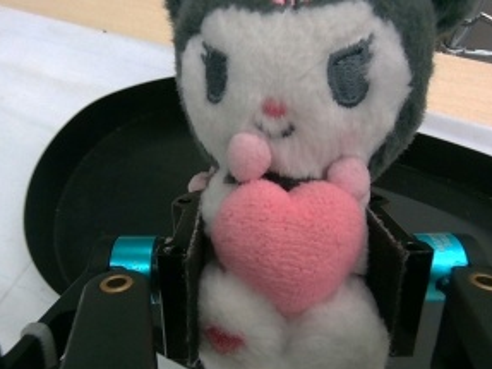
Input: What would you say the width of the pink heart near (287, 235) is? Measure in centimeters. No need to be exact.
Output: 3 centimeters
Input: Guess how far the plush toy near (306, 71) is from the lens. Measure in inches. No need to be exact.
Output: 3 inches
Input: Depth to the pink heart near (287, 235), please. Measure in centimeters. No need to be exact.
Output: 7 centimeters
